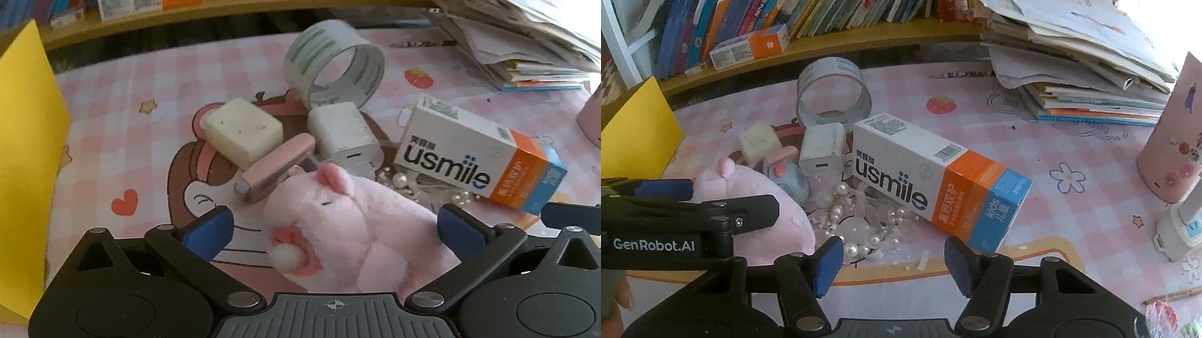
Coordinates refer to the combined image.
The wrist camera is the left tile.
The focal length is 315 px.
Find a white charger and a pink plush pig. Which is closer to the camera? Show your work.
White charger: at (346, 136), depth ≈ 24.9 cm
Pink plush pig: at (361, 232), depth ≈ 13.3 cm
Comparison: 13.3 < 24.9
Closer: pink plush pig
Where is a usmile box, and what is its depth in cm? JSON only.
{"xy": [474, 160], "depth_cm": 23.2}
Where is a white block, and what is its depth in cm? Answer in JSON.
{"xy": [243, 131], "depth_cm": 23.1}
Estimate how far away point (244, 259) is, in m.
0.190
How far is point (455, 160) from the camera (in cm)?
23.7
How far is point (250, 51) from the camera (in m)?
0.357
